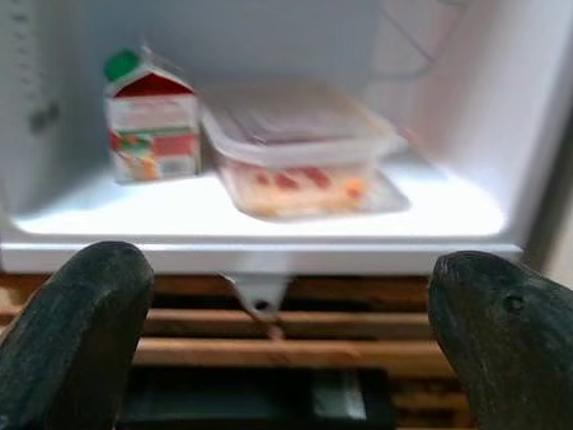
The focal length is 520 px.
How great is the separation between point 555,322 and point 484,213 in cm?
34.5

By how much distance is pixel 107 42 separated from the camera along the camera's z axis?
458 millimetres

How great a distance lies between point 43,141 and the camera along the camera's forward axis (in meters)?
0.398

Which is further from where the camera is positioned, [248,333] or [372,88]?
[372,88]

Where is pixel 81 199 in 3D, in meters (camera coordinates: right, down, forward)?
(-0.161, -0.013, 0.397)

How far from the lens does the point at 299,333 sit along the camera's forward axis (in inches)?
13.78

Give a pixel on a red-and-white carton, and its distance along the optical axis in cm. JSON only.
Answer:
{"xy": [150, 122], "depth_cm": 40.1}

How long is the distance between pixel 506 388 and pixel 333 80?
46.2 cm

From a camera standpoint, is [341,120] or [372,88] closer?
[341,120]

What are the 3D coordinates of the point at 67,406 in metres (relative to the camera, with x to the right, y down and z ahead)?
(-0.027, 0.023, 0.061)

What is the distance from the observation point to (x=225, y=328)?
0.346 m

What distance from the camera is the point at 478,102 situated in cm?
41.8

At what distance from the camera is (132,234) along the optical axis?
36.1 cm

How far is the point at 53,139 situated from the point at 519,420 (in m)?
0.417

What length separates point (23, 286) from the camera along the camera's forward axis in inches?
14.62

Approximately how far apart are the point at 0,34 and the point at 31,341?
34.2 centimetres

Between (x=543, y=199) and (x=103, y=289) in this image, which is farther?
(x=543, y=199)

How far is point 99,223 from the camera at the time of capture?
0.371m
